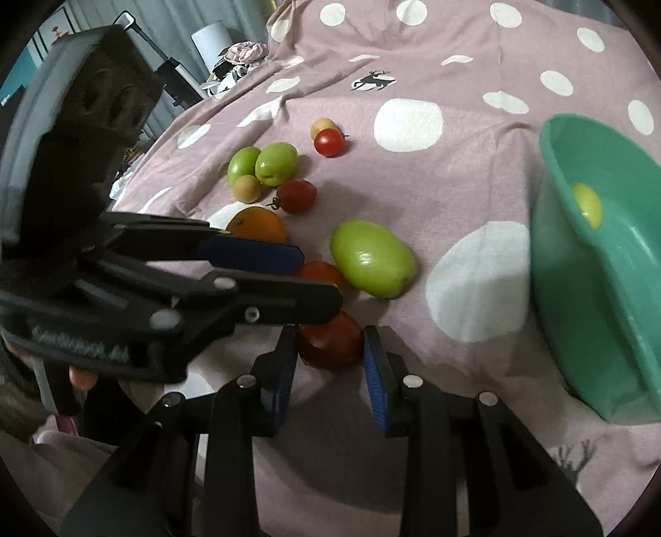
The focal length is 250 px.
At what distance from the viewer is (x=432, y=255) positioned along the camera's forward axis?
5.46 inches

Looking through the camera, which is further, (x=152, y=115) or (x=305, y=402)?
(x=152, y=115)

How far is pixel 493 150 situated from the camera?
0.159m

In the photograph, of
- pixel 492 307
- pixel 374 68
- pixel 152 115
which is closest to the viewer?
pixel 492 307

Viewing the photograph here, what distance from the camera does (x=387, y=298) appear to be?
0.449 ft

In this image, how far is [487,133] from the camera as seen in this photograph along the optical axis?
0.163 metres

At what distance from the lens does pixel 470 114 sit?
0.586 feet

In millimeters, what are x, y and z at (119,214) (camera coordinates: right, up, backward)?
(-130, 34, -112)

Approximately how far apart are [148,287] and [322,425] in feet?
0.307

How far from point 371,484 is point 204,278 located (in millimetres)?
108

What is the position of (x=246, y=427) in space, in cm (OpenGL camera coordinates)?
(-2.5, -4.6, -6.0)

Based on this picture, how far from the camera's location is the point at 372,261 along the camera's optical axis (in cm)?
12.5

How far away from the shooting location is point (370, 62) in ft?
1.229

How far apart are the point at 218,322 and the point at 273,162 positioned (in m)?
0.169

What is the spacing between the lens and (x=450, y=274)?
0.411 ft

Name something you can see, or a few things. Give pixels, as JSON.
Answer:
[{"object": "green bowl", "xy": [598, 264]}, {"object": "white cylinder", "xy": [212, 39]}]

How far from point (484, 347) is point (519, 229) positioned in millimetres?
68

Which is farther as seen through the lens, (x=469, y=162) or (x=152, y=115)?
(x=152, y=115)
